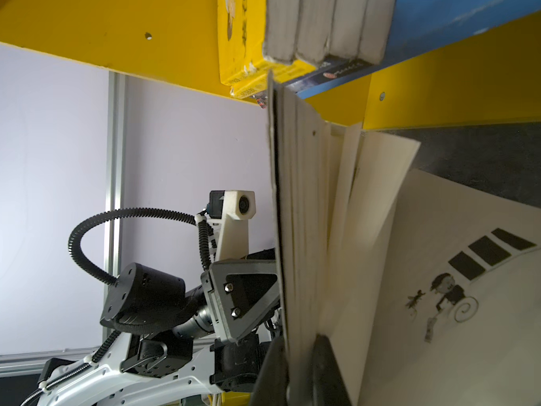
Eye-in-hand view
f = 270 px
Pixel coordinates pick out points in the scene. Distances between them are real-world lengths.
Between the spot at pixel (80, 352) and the spot at pixel (197, 188), the distance is 0.512 metres.
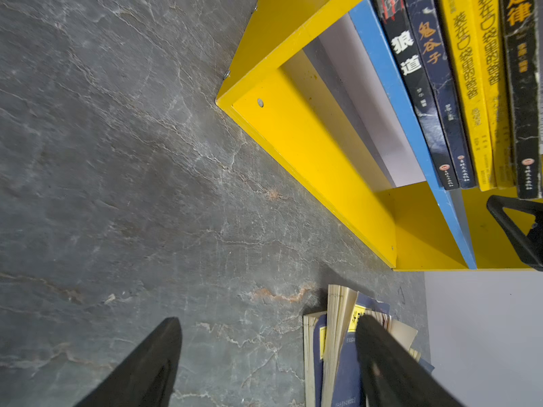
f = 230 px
Between the spot at pixel (306, 267) and the spot at pixel (496, 131), the distance is 0.213 metres.
